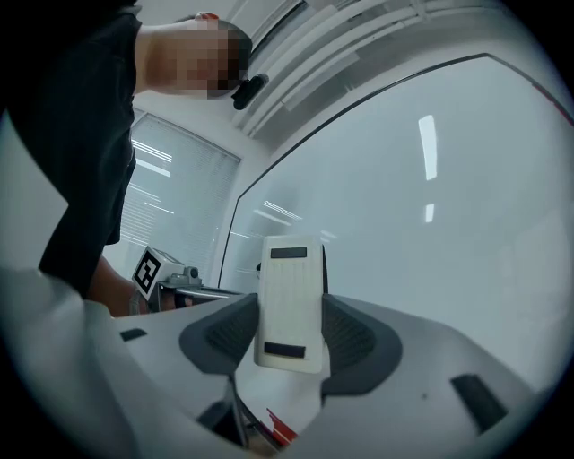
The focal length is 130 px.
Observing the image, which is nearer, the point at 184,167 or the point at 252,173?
the point at 184,167

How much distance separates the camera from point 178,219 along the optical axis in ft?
2.94

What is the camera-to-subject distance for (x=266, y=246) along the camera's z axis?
125 millimetres

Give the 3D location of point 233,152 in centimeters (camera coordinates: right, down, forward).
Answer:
(-57.4, -80.0, 125.3)

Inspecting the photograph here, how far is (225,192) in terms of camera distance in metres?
1.17

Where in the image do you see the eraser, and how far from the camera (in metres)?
(291, 301), 0.106 metres

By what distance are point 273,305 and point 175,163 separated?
4.709ft

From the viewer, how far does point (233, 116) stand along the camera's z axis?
1.34 meters

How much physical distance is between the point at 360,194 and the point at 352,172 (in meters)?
0.06

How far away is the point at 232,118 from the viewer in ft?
4.31

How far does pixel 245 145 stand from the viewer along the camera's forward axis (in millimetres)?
1373

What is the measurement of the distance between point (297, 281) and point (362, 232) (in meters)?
0.14

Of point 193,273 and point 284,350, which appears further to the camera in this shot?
point 193,273

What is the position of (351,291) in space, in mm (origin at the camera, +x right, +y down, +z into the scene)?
(92, 93, 178)

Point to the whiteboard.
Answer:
(430,224)

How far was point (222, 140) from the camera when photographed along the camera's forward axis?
3.982 feet

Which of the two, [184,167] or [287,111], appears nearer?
[184,167]

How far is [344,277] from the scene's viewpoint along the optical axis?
0.19m

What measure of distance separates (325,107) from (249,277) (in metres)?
1.52
